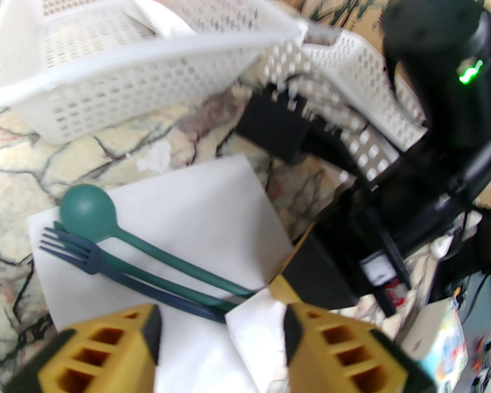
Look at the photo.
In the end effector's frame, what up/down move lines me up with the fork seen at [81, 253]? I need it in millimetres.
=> The gripper's vertical error to the fork seen at [81, 253], expressed in its own frame, is 26 millimetres down.
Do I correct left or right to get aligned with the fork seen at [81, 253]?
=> Easy: left.
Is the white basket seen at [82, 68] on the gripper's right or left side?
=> I'd say left.
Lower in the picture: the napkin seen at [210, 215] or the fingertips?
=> In the picture, the fingertips appear lower than the napkin seen at [210, 215].
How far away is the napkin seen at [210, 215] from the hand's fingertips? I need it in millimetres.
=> About 113 millimetres straight-line.
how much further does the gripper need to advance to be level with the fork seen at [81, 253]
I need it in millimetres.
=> 58 millimetres ahead.
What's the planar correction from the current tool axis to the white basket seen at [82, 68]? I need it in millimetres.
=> Move the gripper 63 millimetres to the left and 89 millimetres up.
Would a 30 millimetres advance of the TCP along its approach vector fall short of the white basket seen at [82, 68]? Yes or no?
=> yes
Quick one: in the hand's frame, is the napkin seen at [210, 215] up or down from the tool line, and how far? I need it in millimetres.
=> The TCP, moving up or down in the gripper frame to center on the napkin seen at [210, 215], needs to go 28 millimetres down.
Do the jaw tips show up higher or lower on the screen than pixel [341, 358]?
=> The jaw tips are higher in the picture.
